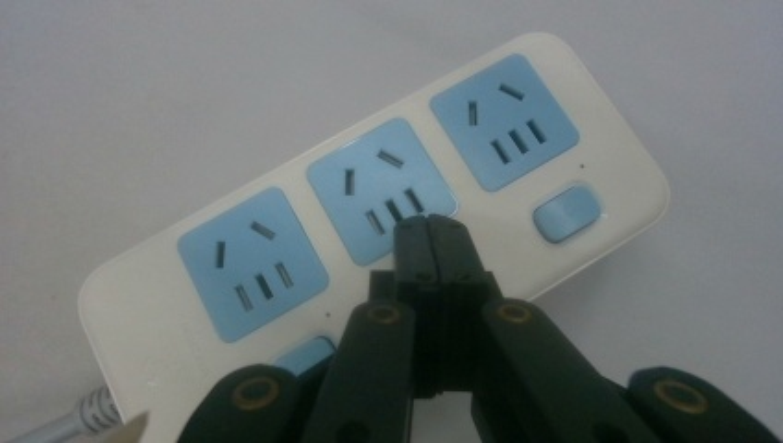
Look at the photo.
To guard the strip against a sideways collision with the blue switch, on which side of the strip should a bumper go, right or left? right
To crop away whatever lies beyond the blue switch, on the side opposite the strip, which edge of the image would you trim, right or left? right
